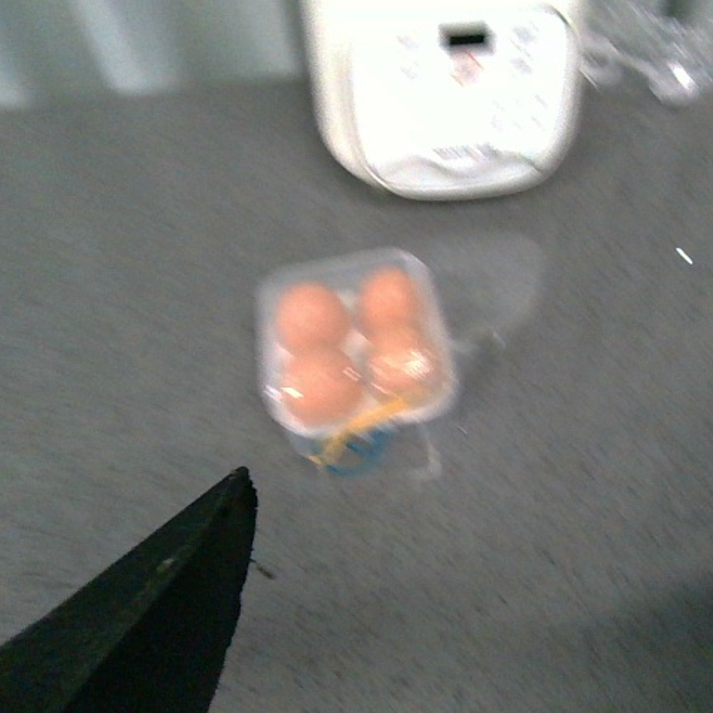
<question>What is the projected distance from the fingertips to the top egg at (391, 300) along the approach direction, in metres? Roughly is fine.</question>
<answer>0.24 m</answer>
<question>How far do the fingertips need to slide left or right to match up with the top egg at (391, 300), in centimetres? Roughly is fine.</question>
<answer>left by 3 cm</answer>
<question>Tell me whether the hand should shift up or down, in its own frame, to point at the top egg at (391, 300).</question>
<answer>down</answer>
